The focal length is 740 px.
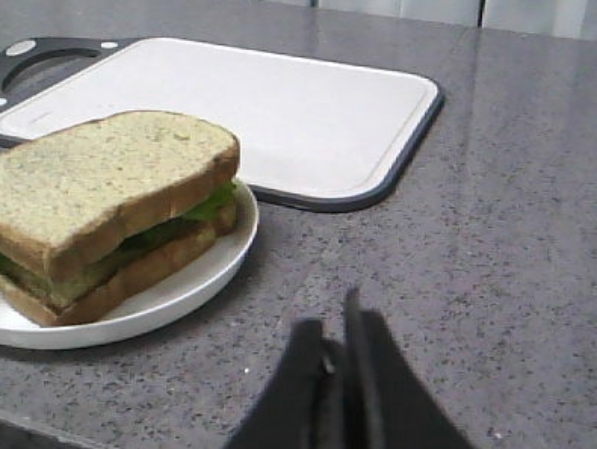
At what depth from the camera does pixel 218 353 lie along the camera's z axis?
364 mm

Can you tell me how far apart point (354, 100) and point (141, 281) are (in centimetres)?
28.4

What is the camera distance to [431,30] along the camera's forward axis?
0.789 metres

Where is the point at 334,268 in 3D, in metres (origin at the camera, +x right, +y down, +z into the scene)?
(0.021, 0.025, 0.421)

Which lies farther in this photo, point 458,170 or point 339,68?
point 339,68

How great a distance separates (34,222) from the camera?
1.123ft

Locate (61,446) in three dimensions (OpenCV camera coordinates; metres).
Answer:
(-0.099, 0.092, 0.325)

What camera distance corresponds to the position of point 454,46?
746 millimetres

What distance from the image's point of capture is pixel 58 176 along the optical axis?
38.1cm

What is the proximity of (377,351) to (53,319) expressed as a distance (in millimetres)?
289

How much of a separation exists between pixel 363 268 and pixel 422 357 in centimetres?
7.5

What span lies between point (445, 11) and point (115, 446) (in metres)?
0.638

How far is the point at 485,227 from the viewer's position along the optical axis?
45.8cm

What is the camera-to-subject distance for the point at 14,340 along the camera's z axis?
35.6 centimetres

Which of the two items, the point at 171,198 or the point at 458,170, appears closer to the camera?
the point at 171,198

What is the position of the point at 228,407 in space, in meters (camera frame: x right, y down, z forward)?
(-0.030, 0.080, 0.335)

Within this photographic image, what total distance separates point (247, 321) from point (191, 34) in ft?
1.528

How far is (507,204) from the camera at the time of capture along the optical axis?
48.1 centimetres

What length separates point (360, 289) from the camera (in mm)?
404

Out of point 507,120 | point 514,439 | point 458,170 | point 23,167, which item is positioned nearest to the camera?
point 514,439

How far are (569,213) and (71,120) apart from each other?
36.8 cm

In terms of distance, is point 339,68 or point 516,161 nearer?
point 516,161

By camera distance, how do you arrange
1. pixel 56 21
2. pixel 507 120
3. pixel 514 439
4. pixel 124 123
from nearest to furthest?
pixel 514 439 → pixel 124 123 → pixel 507 120 → pixel 56 21
